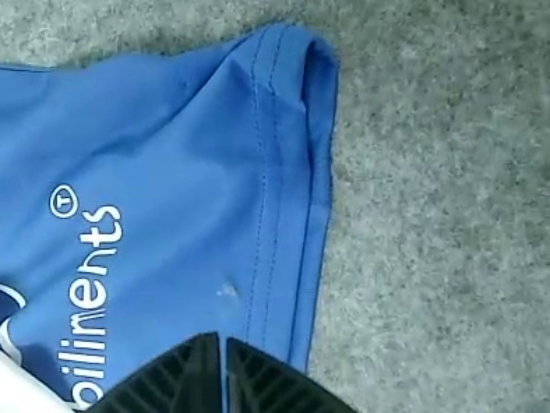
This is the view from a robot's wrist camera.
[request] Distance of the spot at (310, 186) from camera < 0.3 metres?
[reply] Yes
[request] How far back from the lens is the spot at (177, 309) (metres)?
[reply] 0.24 metres
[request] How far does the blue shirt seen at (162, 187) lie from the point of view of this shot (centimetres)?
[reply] 22 centimetres
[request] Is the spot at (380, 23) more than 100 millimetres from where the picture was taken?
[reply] Yes
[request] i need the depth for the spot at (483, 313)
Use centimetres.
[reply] 24 centimetres
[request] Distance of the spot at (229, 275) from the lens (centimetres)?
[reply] 24 centimetres
